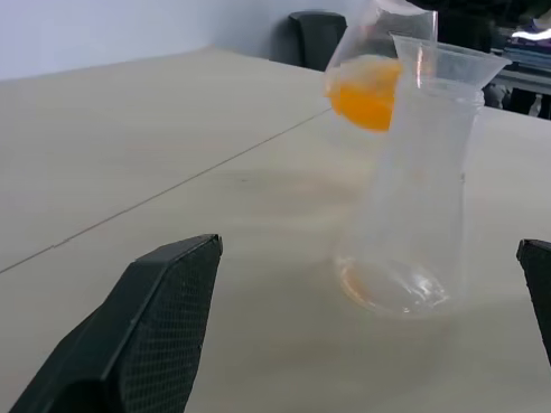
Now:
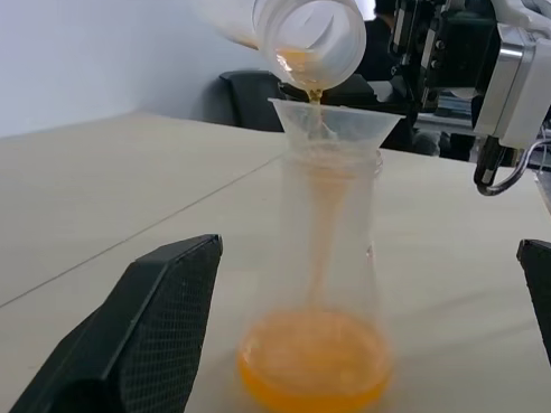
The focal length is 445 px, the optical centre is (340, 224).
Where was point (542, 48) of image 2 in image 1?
moved
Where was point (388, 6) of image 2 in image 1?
out of view
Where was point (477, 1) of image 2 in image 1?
out of view
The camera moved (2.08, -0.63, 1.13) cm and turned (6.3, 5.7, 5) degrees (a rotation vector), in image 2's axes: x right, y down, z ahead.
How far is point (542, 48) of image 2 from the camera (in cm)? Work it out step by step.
In image 1: it moved, so can't triangulate
Depth by eye ≈ 17.6 cm
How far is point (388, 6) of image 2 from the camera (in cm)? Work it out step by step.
In image 1: out of view, so can't triangulate
Depth by eye ≈ 20.4 cm
